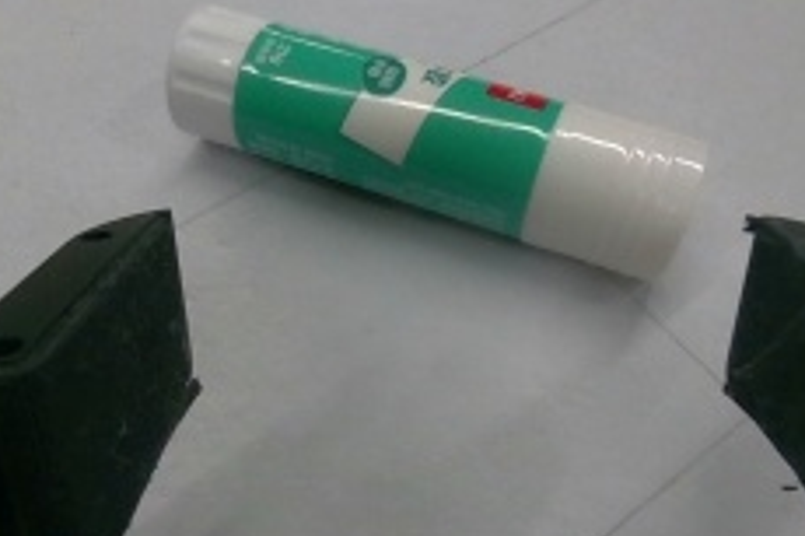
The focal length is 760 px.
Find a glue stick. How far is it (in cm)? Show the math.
Location: (519, 162)
Endpoints: (176, 53), (686, 215)
Size in the image = √((686 − 176)² + (215 − 53)²) = 535 px
Actual size ≈ 9.5 cm
Distance from the camera = focal length × actual size / size in the image = 760 × 9.5 / 535 = 13.5 cm
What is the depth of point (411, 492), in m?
0.12
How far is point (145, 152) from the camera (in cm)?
15.5
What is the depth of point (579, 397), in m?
0.13
